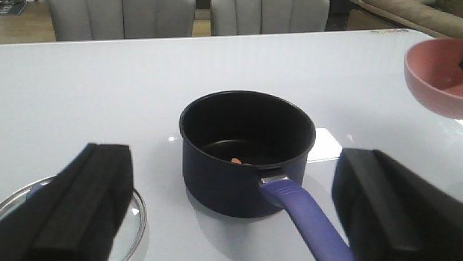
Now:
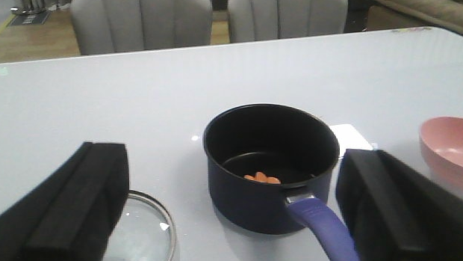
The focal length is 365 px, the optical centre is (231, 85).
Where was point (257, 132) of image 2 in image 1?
[235, 119]
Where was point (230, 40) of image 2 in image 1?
[212, 35]
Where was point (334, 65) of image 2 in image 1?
[314, 60]
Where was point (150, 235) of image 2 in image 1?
hidden
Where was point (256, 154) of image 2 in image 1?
[233, 141]
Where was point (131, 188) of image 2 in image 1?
hidden
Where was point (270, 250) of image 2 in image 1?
[243, 233]
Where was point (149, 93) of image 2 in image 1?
[127, 80]
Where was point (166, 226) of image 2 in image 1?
[138, 210]
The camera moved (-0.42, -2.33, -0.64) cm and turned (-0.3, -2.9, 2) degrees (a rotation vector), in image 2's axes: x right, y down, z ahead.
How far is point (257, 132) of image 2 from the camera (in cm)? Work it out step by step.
In image 1: (235, 119)
Lens distortion: small
With the camera's turn undone = (235, 119) rotated by (0.3, 2.9, -2) degrees = (255, 117)
Shift in y = 117 - 132 = -15 px
Pixels from centre = 117 - 85 = 32 px
Depth = (focal length · move down - pixels from centre · move ahead) / shift = (365 · (-2.33) - 32 · (-0.64)) / (-15) = (-850.45 - (-20.48)) / (-15) = -829.97 / (-15) = 55.3 cm
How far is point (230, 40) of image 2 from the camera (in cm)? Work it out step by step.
In image 1: (212, 35)
Lens distortion: small
With the camera's turn undone = (212, 35) rotated by (0.3, 2.9, -2) degrees = (229, 33)
Shift in y = 33 - 40 = -7 px, too small to triangulate
Depth by eye ≈ 136.4 cm
